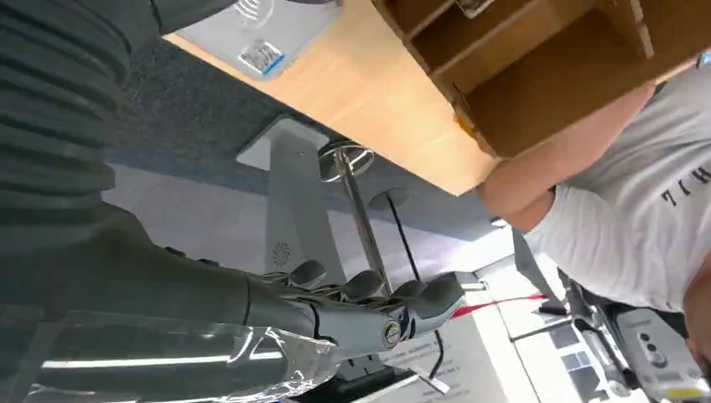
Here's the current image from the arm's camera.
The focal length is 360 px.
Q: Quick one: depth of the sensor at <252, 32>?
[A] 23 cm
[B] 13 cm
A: [A] 23 cm
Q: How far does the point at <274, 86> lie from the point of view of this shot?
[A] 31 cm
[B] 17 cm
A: [A] 31 cm
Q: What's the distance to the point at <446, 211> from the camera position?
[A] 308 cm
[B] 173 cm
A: [A] 308 cm
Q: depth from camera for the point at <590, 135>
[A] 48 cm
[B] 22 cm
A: [A] 48 cm
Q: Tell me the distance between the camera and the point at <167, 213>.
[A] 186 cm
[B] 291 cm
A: [A] 186 cm
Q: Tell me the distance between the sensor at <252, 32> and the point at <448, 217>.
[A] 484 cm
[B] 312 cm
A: [B] 312 cm
